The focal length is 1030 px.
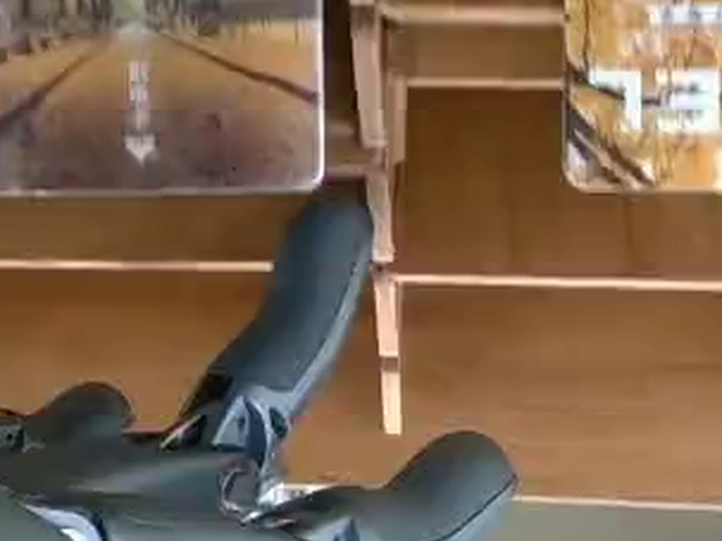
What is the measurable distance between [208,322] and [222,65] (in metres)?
0.100

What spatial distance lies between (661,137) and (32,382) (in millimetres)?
165

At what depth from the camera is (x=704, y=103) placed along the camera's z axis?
0.464ft

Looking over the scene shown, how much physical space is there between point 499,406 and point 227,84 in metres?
0.111

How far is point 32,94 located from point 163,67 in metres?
0.022

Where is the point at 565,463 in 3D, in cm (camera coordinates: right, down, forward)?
(4.4, 4.1, 23.3)

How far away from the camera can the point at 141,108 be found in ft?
0.522

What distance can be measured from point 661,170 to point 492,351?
10.3 cm

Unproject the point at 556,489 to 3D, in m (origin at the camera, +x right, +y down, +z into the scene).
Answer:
(0.041, 0.047, 0.232)

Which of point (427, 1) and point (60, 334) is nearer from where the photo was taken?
point (427, 1)

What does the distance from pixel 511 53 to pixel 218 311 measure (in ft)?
0.355

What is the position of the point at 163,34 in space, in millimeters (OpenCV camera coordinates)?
(-31, -37, 158)

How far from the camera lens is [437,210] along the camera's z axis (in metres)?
0.194

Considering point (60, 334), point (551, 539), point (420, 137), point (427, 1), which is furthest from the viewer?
point (551, 539)

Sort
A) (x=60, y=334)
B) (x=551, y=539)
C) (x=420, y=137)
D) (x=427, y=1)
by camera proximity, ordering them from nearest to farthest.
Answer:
(x=427, y=1) < (x=420, y=137) < (x=60, y=334) < (x=551, y=539)

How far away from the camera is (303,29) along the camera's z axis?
0.508 feet

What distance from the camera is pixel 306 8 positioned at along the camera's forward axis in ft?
0.507

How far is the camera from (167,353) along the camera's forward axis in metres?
0.246

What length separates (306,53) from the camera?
15.5 centimetres

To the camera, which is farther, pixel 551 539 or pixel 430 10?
pixel 551 539

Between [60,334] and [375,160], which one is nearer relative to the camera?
[375,160]

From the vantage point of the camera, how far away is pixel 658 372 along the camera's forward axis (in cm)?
23.6

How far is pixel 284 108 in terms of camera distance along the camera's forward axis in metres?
0.157
